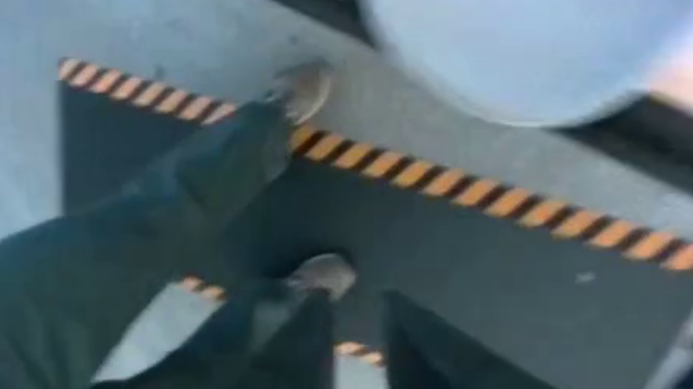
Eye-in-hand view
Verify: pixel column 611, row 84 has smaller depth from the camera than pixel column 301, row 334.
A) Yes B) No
B) No
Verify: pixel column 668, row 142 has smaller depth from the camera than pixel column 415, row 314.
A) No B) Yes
A) No
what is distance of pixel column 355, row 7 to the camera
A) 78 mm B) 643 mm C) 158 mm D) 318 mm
C) 158 mm
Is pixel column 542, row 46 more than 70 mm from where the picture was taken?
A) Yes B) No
A) Yes
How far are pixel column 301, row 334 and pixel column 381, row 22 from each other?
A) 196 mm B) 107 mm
B) 107 mm
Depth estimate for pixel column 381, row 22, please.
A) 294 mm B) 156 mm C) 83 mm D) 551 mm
B) 156 mm
